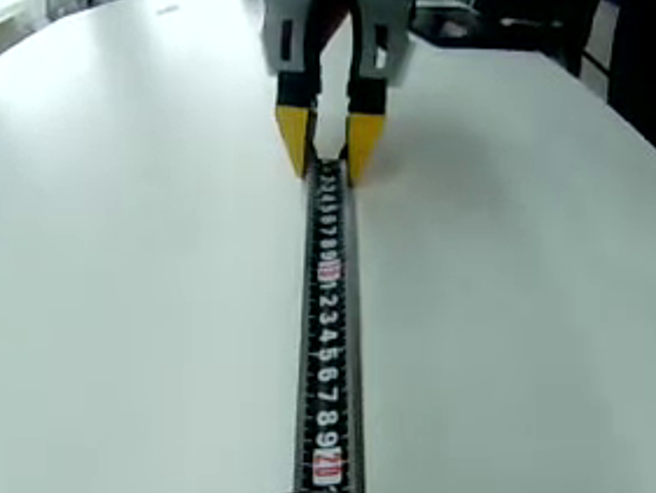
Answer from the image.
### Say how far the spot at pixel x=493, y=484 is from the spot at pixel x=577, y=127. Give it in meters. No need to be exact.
0.36m

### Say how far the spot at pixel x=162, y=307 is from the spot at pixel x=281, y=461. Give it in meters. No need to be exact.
0.11m

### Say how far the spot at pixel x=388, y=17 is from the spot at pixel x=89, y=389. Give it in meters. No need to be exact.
0.26m

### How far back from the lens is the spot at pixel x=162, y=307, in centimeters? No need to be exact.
24cm

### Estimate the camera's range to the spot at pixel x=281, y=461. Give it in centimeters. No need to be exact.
17cm

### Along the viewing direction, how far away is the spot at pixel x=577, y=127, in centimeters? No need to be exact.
41cm

